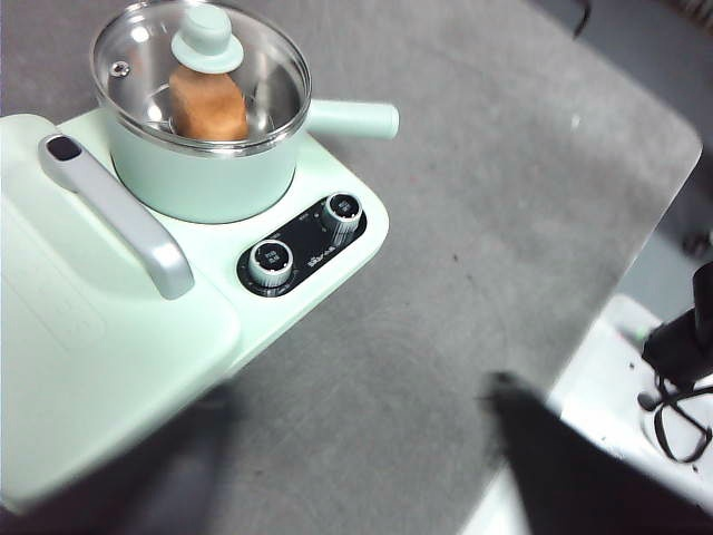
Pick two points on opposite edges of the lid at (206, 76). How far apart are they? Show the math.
True span ≈ 15.3 cm
Opposite edges: (93, 69), (310, 83)
Span in the image = sqrt((310 - 93)^2 + (83 - 69)^2) = 217 px
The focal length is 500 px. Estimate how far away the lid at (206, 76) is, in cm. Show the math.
Depth = focal length * true span / span in the image = 500 * 15.3 / 217 = 35.3 cm
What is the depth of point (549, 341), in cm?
51.2
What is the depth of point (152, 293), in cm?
34.3
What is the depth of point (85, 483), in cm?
7.6
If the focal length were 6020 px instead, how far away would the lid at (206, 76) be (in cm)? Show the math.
Depth = focal length * true span / span in the image = 6020 * 15.3 / 217 = 424.5 cm
